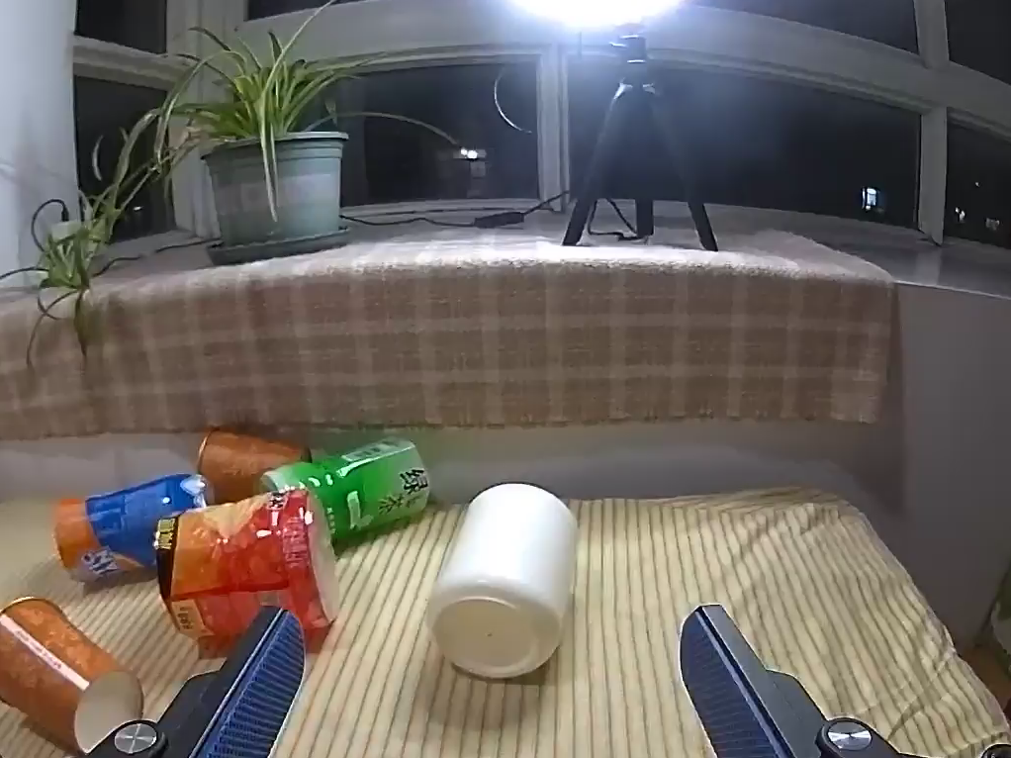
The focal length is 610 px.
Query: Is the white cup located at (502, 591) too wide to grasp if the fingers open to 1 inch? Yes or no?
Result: yes
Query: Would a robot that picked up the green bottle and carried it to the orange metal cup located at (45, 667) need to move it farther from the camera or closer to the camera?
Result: closer
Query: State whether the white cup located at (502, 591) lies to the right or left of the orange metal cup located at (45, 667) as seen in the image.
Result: right
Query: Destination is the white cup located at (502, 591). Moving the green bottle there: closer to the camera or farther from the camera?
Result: closer
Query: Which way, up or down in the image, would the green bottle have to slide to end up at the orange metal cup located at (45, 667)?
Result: down
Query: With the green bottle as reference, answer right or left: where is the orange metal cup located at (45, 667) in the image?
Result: left
